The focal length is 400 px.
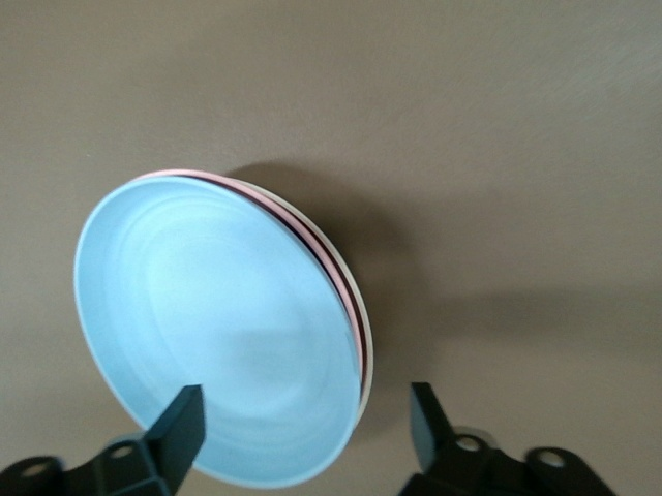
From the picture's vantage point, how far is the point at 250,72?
0.770ft

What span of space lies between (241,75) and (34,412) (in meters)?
0.362

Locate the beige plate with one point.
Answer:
(341, 272)

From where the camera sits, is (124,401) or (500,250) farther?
(124,401)

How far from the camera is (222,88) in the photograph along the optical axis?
242 mm

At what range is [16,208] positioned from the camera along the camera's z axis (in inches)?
12.60

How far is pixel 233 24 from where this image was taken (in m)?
0.230

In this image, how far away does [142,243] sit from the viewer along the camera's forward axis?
0.234m

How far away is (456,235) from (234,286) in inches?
5.02

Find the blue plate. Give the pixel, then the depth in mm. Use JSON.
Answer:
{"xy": [222, 341], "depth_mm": 245}

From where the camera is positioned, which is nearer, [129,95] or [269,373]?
[269,373]

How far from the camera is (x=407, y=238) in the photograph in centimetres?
22.4

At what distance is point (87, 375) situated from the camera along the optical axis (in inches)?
12.91

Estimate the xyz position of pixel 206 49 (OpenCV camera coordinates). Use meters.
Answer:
(-0.077, -0.121, 0.239)

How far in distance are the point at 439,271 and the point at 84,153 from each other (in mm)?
258

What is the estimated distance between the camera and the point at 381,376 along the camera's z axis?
9.70 inches

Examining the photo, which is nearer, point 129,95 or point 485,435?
point 485,435

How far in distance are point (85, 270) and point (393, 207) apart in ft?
0.600

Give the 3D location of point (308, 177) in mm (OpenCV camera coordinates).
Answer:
(-15, -42, 235)
